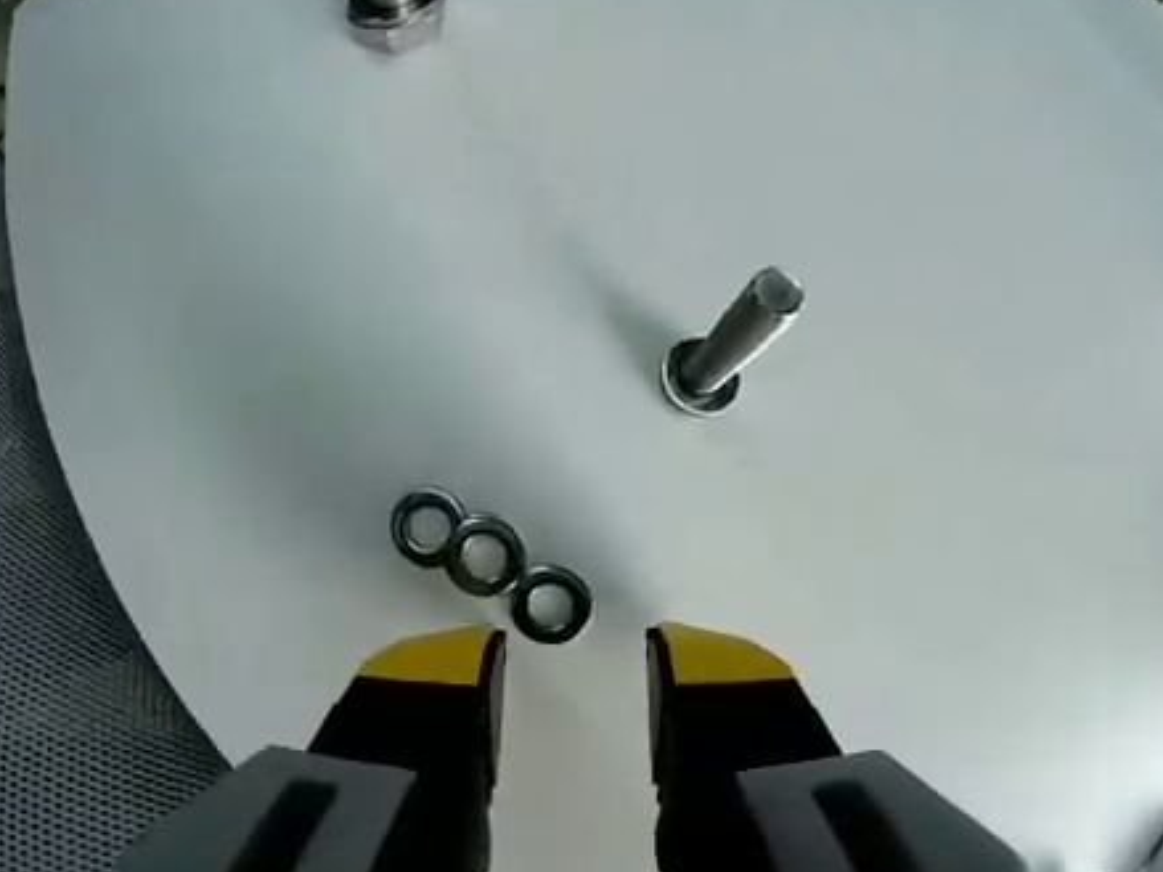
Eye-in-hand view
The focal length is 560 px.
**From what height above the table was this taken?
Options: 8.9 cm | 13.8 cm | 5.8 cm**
13.8 cm

